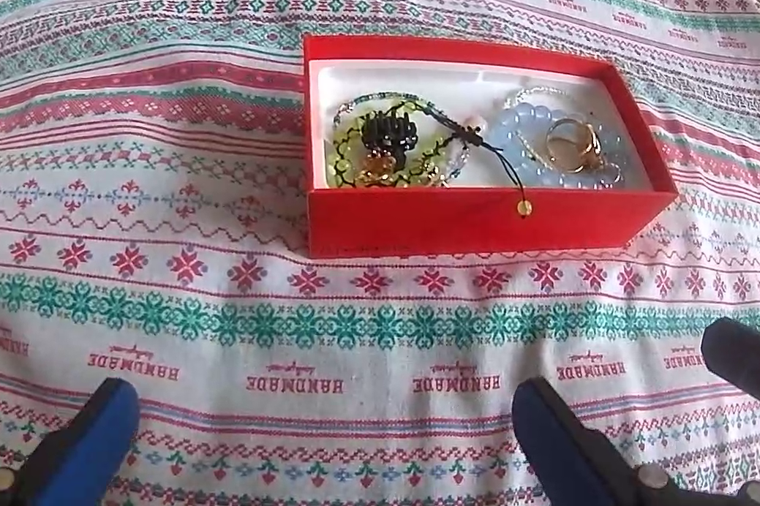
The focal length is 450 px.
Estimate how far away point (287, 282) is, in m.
0.202
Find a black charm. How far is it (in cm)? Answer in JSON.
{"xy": [388, 131], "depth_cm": 18.2}
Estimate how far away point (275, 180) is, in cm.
23.0
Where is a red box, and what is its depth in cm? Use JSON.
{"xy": [441, 221], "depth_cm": 18.3}
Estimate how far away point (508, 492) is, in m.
0.158
